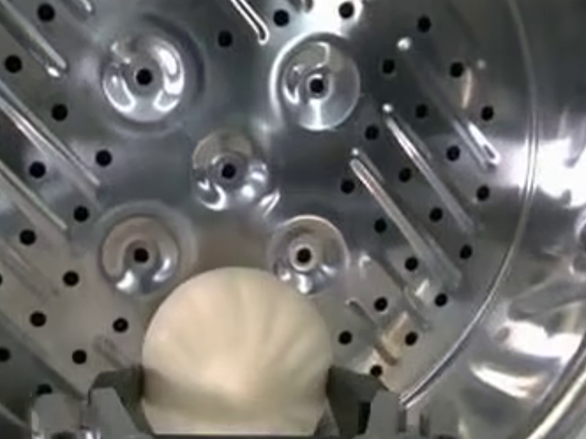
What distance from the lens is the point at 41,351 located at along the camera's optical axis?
231 millimetres

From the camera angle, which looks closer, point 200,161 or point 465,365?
point 200,161

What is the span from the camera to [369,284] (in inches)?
10.64

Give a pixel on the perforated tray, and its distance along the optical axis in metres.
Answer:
(219, 147), 0.240 metres

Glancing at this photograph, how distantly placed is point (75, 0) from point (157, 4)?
3.2cm

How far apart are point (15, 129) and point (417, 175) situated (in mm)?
172

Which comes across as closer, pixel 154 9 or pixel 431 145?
pixel 154 9

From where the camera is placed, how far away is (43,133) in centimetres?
21.8

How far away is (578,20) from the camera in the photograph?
9.57 inches

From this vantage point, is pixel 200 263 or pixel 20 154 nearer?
pixel 20 154

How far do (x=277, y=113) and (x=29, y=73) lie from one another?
0.101 m

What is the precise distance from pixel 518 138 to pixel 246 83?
0.128 meters

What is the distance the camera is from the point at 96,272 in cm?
23.2

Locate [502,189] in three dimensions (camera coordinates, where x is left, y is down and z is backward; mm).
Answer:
(-94, -13, -283)

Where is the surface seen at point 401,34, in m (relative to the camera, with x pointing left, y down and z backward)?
(-0.044, -0.078, -0.256)

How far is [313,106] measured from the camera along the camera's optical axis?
0.249 metres

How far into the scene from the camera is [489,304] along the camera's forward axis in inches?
11.35

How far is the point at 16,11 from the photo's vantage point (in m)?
0.209
